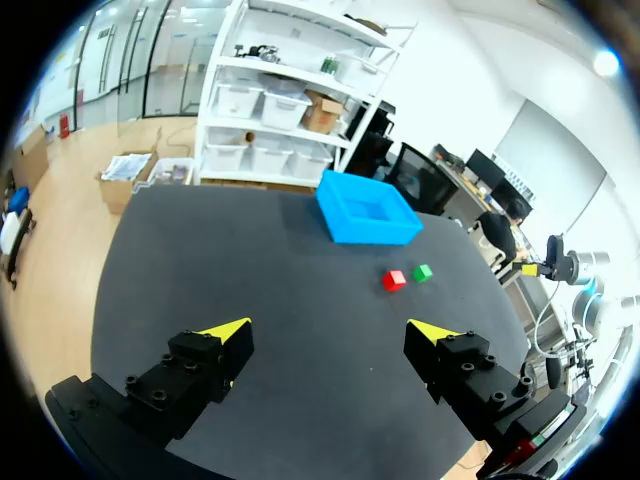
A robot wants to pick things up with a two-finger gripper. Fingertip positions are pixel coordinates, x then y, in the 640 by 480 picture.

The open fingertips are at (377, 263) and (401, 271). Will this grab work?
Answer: No

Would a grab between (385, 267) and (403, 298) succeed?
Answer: Yes

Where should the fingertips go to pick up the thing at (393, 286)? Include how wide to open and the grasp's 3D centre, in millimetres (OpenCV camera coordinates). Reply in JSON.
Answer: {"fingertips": [[379, 280], [404, 288]], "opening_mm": 63, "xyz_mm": [124, 79, 398]}

